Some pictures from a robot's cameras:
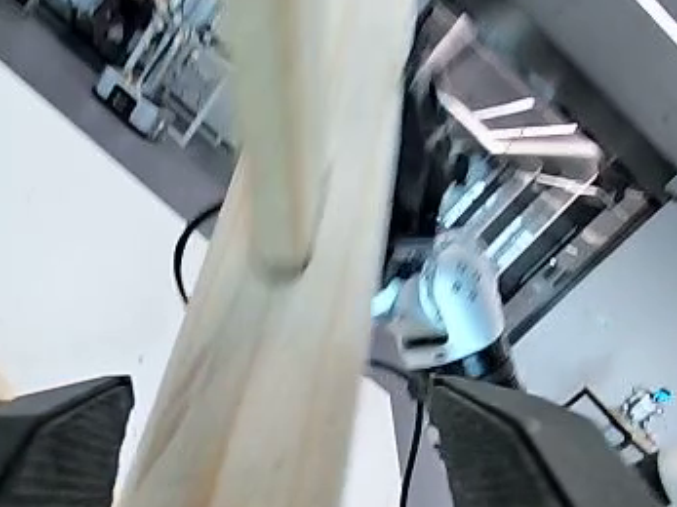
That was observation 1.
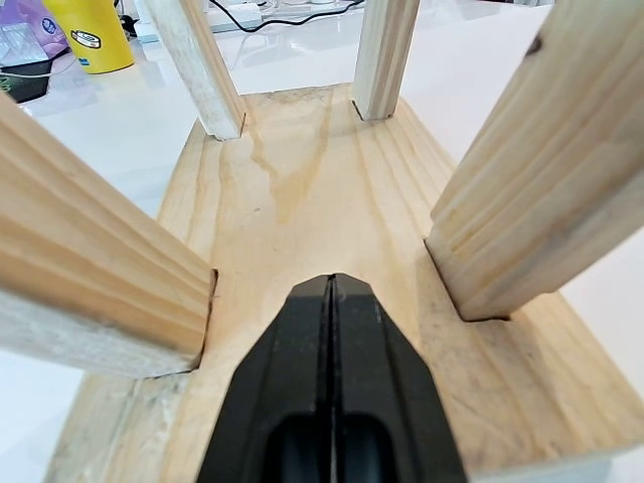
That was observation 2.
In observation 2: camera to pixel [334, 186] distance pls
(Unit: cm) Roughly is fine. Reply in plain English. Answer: The camera is separated from pixel [334, 186] by 15 centimetres.
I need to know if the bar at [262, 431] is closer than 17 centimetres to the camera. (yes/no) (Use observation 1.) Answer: yes
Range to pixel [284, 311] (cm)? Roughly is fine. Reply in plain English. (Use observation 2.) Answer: The camera sees pixel [284, 311] at a depth of 7 centimetres.
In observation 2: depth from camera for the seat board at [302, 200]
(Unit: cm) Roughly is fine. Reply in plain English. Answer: From the lens, the seat board at [302, 200] is about 14 centimetres away.
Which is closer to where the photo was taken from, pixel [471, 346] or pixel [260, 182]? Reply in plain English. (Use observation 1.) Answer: Out of pixel [471, 346] and pixel [260, 182], closest to the camera is pixel [260, 182].
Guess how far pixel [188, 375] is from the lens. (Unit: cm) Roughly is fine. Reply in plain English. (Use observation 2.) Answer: Relative to the camera, pixel [188, 375] sits at a depth of 9 centimetres.
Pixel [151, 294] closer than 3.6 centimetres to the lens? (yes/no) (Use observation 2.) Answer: no
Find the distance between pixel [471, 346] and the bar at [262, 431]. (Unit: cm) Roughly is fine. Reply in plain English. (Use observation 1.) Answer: Straight-line distance, pixel [471, 346] to the bar at [262, 431]: 28 centimetres.
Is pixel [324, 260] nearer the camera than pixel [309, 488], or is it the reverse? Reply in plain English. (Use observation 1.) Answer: In the depth comparison of pixel [324, 260] and pixel [309, 488], the closer one is pixel [309, 488].
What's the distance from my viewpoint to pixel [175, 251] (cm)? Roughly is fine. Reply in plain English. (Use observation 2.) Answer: From where the picture was taken, pixel [175, 251] is about 10 centimetres away.
